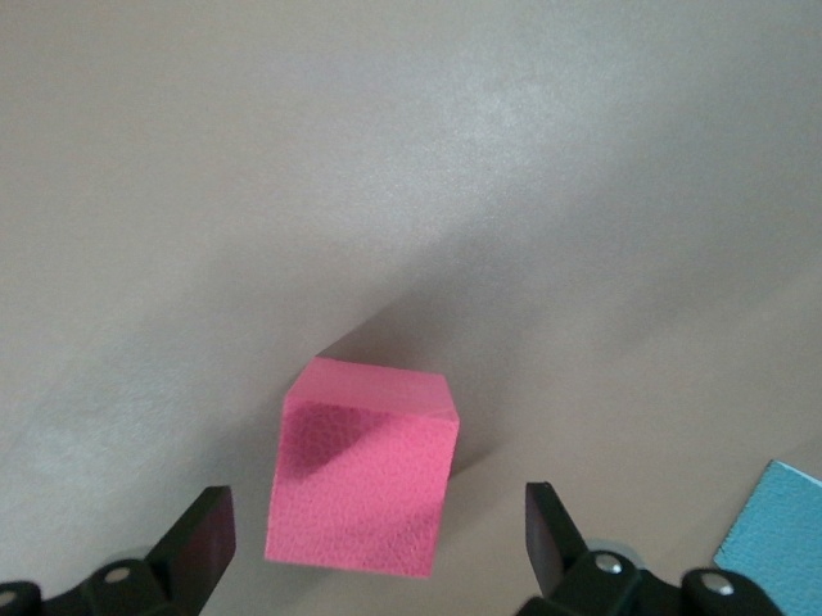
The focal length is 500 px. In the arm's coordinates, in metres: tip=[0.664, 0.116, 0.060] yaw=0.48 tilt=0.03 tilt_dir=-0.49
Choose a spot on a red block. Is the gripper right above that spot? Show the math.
Red block: pixel (362, 481)
Spot straight below the gripper: (381, 480)
Error right in the image ≈ -0.007 m
Error up in the image ≈ -0.001 m
Image right, in the arm's axes = (cos(yaw), sin(yaw)) = (cos(0.48), sin(0.48)) = (0.887, 0.462)
Image up, in the arm's axes = (-sin(yaw), cos(yaw)) = (-0.462, 0.887)
Move = error right × image right + error up × image up = -0.007 × (0.887, 0.462) + (-0.001) × (-0.462, 0.887) = (-0.006, -0.004) m
Target = tip + move = (0.664, 0.116) + (-0.006, -0.004) = (0.658, 0.112) m
Distance to move = √((-0.006)² + (-0.004)²) = 0.007 m
Lined up (within 0.02 m)? 0.007 < 0.02, so yes
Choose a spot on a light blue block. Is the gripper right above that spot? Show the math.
Light blue block: pixel (773, 531)
Spot straight below the gripper: (381, 480)
Error right in the image ≈ 0.174 m
Error up in the image ≈ -0.052 m
Image right, in the arm's axes = (cos(yaw), sin(yaw)) = (cos(0.48), sin(0.48)) = (0.887, 0.462)
Image up, in the arm's axes = (-sin(yaw), cos(yaw)) = (-0.462, 0.887)
Move = error right × image right + error up × image up = 0.174 × (0.887, 0.462) + (-0.052) × (-0.462, 0.887) = (0.178, 0.034) m
Target = tip + move = (0.664, 0.116) + (0.178, 0.034) = (0.842, 0.150) m
Distance to move = √(0.178² + 0.034²) = 0.181 m
Lined up (within 0.02 m)? 0.181 ≥ 0.02, so no
